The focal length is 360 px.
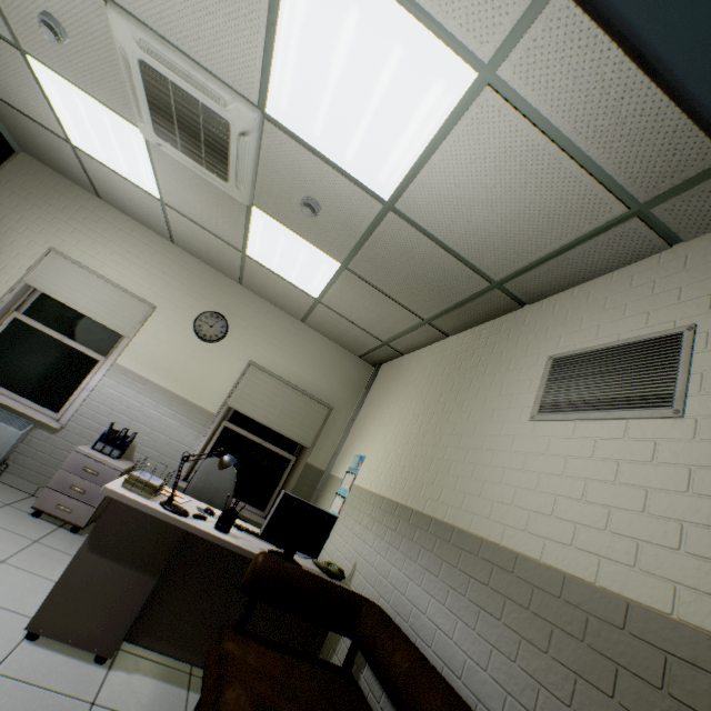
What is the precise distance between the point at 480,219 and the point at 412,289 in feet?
3.47

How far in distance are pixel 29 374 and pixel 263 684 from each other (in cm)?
435

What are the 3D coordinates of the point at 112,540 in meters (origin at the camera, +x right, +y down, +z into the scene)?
(-1.52, 1.16, 2.22)

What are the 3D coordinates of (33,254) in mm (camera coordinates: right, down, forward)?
(-3848, -1203, 4254)

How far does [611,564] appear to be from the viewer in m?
1.33

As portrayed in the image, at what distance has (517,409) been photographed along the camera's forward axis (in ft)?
7.28

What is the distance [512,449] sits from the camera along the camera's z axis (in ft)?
6.80

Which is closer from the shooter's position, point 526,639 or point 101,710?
point 526,639

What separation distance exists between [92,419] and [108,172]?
278 centimetres

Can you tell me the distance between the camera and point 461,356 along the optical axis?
3.23m

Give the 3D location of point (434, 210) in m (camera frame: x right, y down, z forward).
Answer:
(0.52, -0.95, 2.33)

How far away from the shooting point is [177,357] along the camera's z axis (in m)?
4.58

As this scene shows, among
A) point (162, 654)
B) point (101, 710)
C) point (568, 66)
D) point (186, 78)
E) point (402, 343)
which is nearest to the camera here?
point (568, 66)

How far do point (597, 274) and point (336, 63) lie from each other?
192cm

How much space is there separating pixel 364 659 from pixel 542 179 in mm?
2971

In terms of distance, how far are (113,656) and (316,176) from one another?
3411mm

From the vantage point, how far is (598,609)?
1.29 metres

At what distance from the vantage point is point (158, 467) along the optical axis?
4281 millimetres

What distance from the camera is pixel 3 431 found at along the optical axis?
376 centimetres

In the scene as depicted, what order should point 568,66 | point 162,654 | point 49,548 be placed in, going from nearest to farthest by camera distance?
point 568,66, point 162,654, point 49,548

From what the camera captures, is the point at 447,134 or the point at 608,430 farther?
the point at 447,134

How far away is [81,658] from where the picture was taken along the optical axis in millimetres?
2088
